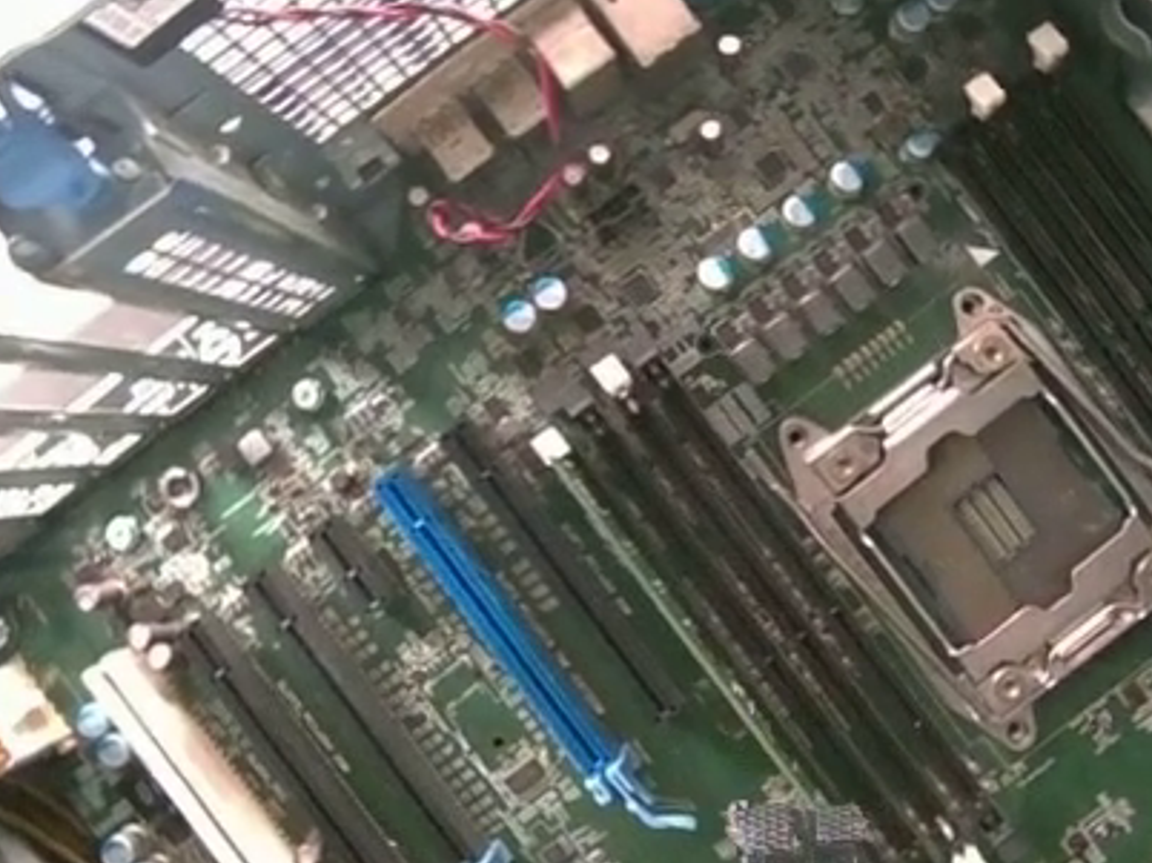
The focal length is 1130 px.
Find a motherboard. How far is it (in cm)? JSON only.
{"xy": [872, 460], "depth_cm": 28.6}
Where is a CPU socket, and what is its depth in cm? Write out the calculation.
Position in the image: (1013, 531)
Edge pixels: (903, 387), (1102, 647)
Size in the image = √((1102 - 903)² + (647 - 387)²) = 327 px
Physical size ≈ 8.2 cm
Depth = focal length · physical size / size in the image = 1130 · 8.2 / 327 = 28.3 cm
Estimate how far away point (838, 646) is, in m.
0.287
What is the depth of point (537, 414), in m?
0.287
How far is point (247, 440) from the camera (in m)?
0.284
